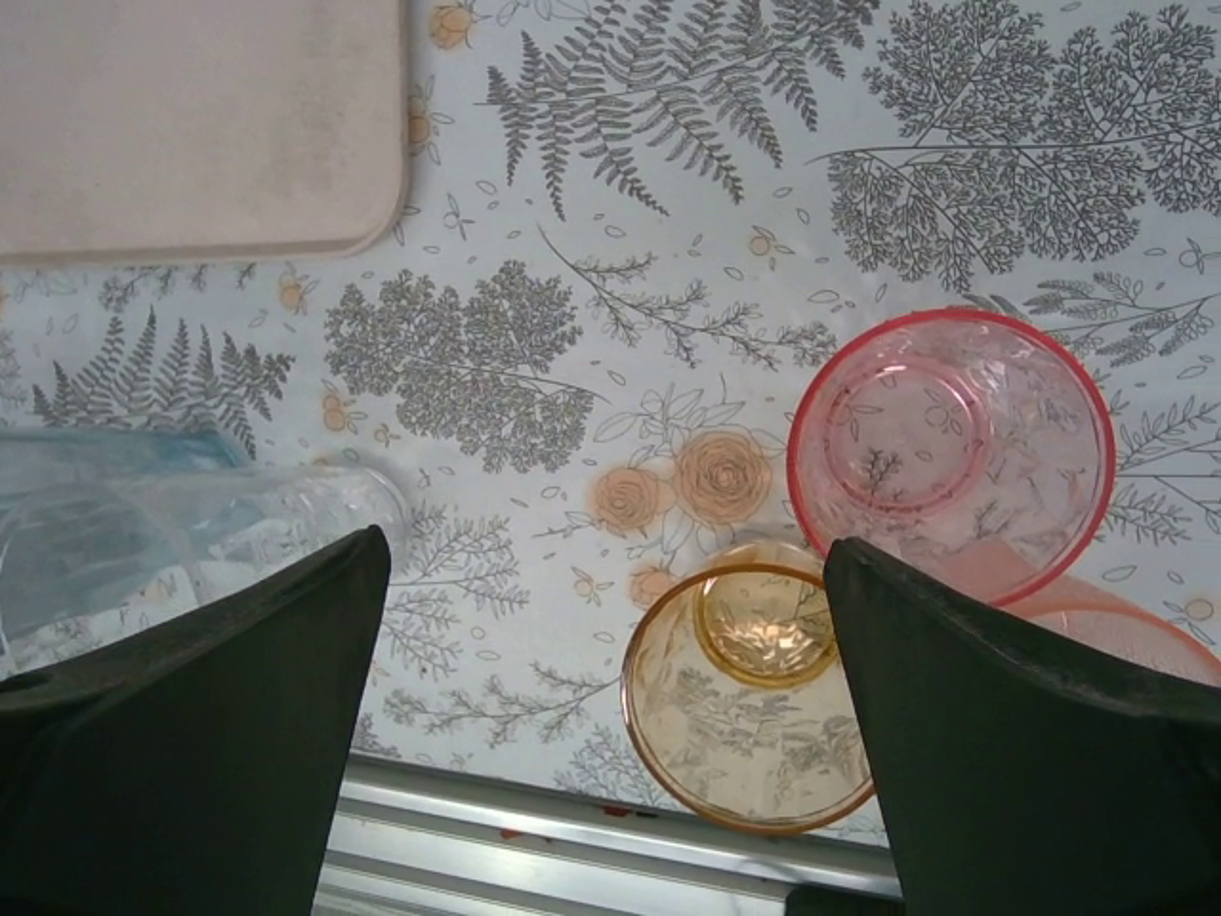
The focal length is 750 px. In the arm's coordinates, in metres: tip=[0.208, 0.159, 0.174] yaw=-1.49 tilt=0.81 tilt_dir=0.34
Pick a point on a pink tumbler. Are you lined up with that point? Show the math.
Pink tumbler: at (952, 457)
Going straight down, the gripper lands at: (716, 466)
Gap right in the image ≈ 0.090 m
Gap up in the image ≈ 0.007 m
Image right, in the arm's axes = (cos(yaw), sin(yaw)) = (cos(-1.49), sin(-1.49)) = (0.081, -0.997)
Image up, in the arm's axes = (-sin(yaw), cos(yaw)) = (0.997, 0.081)
Move = gap right × image right + gap up × image up = 0.090 × (0.081, -0.997) + 0.007 × (0.997, 0.081) = (0.014, -0.089) m
Goal = tip + move = (0.208, 0.159) + (0.014, -0.089) = (0.222, 0.070) m
Distance to move = √(0.014² + (-0.089)²) = 0.090 m
Lined up (within 0.02 m)? 0.090 ≥ 0.02, so no
